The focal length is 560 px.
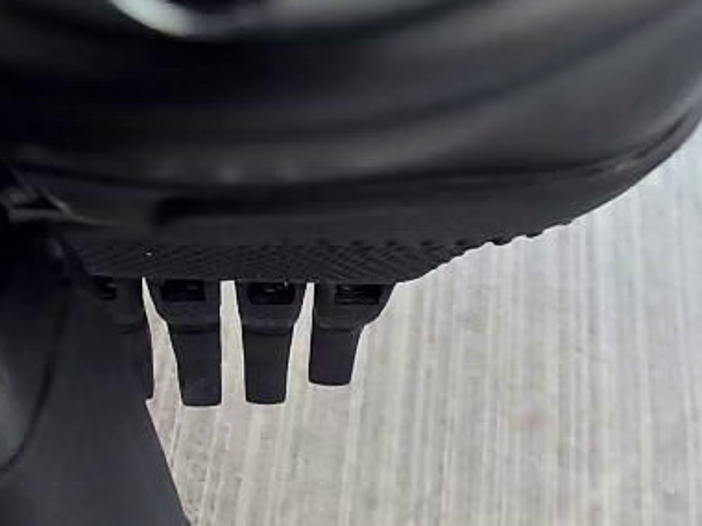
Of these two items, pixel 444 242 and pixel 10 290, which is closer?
pixel 10 290

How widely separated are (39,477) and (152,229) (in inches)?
1.23

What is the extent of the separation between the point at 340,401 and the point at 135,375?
54.5cm

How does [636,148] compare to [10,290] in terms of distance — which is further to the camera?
[636,148]

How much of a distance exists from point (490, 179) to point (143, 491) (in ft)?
0.185

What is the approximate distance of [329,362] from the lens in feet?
0.559

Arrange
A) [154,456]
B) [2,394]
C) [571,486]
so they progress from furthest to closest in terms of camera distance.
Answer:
[571,486]
[154,456]
[2,394]

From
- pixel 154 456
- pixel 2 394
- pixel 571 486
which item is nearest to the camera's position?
pixel 2 394

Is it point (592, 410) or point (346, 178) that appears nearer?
point (346, 178)

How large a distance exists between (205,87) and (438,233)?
38 millimetres

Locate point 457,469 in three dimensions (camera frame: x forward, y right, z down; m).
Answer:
(0.582, 0.111, 0.218)

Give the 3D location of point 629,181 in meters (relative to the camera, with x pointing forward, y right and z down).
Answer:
(0.074, 0.032, -0.009)

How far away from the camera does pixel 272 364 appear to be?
162 millimetres

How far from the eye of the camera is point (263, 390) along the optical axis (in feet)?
0.565

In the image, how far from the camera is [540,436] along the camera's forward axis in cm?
61.6

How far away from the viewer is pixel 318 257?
85 mm

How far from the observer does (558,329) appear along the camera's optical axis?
683mm

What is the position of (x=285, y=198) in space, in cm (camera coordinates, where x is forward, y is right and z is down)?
(6.5, -0.8, -0.7)

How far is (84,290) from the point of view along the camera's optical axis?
5.7 centimetres

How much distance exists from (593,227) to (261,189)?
76.7 centimetres

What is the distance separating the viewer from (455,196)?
0.071m

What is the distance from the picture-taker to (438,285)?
67.9 cm
